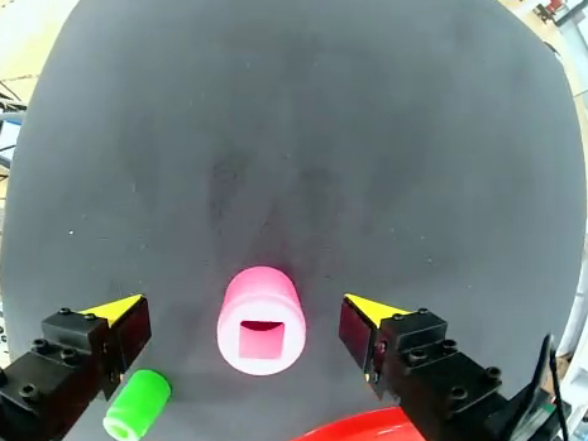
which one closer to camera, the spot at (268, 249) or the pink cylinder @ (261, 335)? The pink cylinder @ (261, 335).
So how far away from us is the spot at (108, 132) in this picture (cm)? 13.2 centimetres.
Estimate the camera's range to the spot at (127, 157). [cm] 13.4 centimetres.
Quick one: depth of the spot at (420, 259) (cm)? 15.2 centimetres.
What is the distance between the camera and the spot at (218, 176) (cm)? 13.9 centimetres.
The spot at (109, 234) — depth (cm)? 13.3 centimetres.
